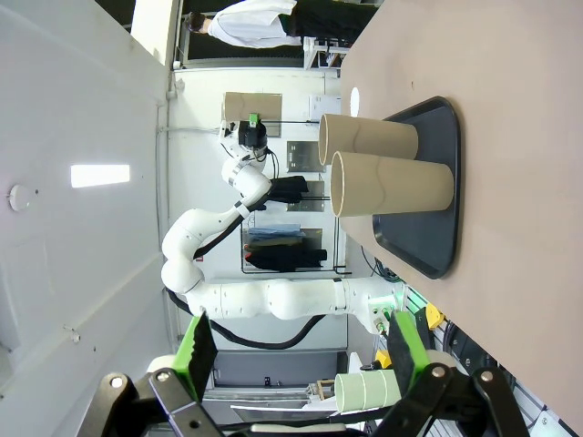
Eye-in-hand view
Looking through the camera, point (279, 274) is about 14.3ft away.
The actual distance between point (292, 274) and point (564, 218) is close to 13.8ft.
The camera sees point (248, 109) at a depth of 13.4ft.
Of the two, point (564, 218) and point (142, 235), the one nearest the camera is point (564, 218).
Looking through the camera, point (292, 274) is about 14.3ft away.
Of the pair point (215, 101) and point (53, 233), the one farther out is point (215, 101).
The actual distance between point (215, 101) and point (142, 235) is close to 6.6ft.
